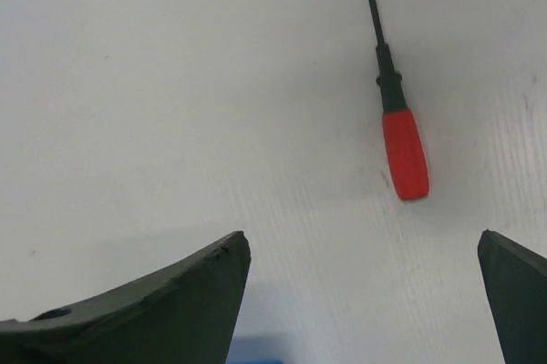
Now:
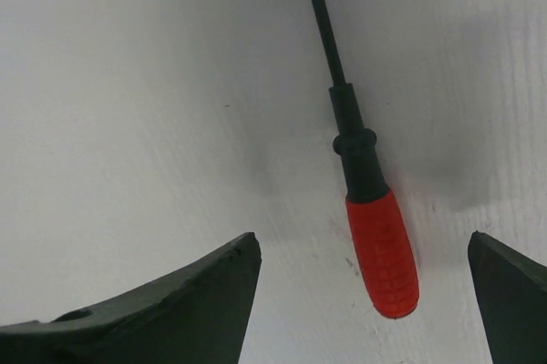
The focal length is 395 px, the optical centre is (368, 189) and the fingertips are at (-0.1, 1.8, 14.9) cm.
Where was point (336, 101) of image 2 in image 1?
[379, 55]
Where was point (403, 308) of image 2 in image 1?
[418, 191]
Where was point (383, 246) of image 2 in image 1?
[404, 142]
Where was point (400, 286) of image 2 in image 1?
[416, 174]
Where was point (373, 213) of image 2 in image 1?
[399, 120]
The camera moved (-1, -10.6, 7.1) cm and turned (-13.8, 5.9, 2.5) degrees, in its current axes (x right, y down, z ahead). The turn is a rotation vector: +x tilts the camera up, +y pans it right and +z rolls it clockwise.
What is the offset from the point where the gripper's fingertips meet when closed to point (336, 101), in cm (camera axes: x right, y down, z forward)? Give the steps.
Same point in image 1: (379, 55)
Lens distortion: small
With the camera's turn undone = (379, 55) rotated by (13.8, -5.9, -2.5) degrees = (328, -63)
Disparity in y = -63 - 101 = -164 px
Pixels from centre = -63 - 189 = -252 px
Depth = (focal length · move down - pixels from centre · move ahead) / disparity = (395 · (-10.6) - (-252) · 7.1) / (-164) = (-4187 - (-1789.2)) / (-164) = -2397.8 / (-164) = 14.6 cm
Right of the camera = (x - centre x) · depth / focal length = (336 - 368) · 14.6 / 395 = -1.2 cm
Down from the camera = (y - centre y) · depth / focal length = (101 - 189) · 14.6 / 395 = -3.3 cm
Offset = (right, down, depth) - fingertips = (-1.2, -3.3, 14.6) - (-0.1, 1.8, 14.9) = (-1.1, -5.1, -0.3) cm
Between the fingers? no
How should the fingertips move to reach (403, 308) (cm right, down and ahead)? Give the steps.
Same point in image 1: (418, 191)
Lens distortion: small
With the camera's turn undone = (418, 191) rotated by (13.8, -5.9, -2.5) degrees = (376, 93)
Disparity in y = 93 - 308 = -215 px
Pixels from centre = 93 - 189 = -96 px
Depth = (focal length · move down - pixels from centre · move ahead) / disparity = (395 · (-10.6) - (-96) · 7.1) / (-215) = (-4187 - (-681.6)) / (-215) = -3505.4 / (-215) = 16.3 cm
Right of the camera = (x - centre x) · depth / focal length = (403 - 368) · 16.3 / 395 = 1.4 cm
Down from the camera = (y - centre y) · depth / focal length = (308 - 189) · 16.3 / 395 = 4.9 cm
Offset = (right, down, depth) - fingertips = (1.4, 4.9, 16.3) - (-0.1, 1.8, 14.9) = (1.5, 3.1, 1.4) cm
Between the fingers? no
